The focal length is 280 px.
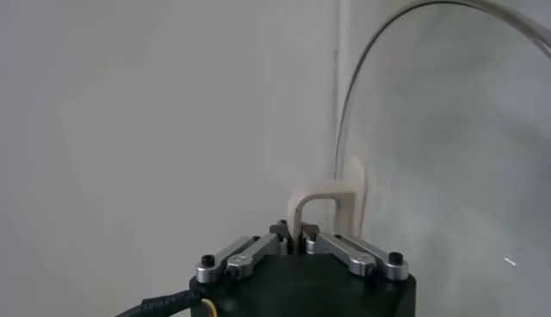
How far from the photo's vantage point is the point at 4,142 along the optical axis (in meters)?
0.528

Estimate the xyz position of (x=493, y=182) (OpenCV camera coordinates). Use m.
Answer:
(0.147, 0.013, 0.190)

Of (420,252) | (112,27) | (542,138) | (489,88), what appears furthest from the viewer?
(112,27)

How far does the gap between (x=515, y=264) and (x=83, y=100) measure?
0.631 m

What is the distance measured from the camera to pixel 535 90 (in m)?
0.159

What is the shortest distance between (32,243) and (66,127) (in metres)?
0.261

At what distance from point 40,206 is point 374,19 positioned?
2.242 feet

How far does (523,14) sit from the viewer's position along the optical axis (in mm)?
161

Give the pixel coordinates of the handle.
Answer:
(324, 189)

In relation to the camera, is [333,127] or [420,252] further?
[333,127]

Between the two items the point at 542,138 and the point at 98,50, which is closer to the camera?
the point at 542,138

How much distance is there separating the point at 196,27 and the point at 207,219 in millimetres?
369

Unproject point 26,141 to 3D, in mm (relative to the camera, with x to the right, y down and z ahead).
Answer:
(-469, -40, 529)

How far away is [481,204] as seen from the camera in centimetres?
20.0

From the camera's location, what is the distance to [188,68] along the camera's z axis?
1.686 feet

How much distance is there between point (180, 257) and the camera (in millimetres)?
615

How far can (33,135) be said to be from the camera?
52.7 centimetres

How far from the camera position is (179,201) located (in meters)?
0.580
